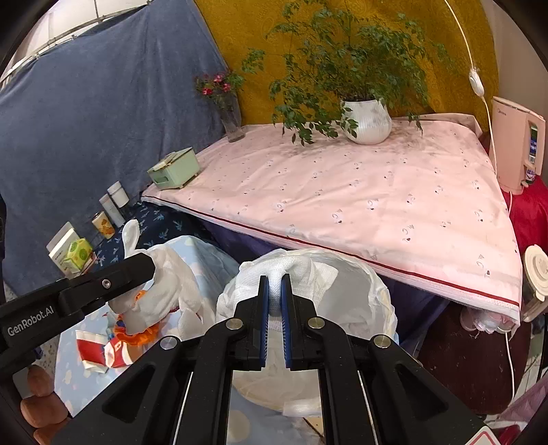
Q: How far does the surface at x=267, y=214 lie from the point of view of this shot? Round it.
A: Looks like 0.42 metres.
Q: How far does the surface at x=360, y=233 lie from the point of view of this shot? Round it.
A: Looks like 0.31 metres.
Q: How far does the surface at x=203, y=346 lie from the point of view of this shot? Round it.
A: Looks like 0.06 metres.
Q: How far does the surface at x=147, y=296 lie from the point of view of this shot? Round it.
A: Looks like 0.13 metres.
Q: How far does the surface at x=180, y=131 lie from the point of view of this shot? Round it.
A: Looks like 1.03 metres.
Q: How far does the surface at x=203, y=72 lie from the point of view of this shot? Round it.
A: Looks like 0.89 metres.
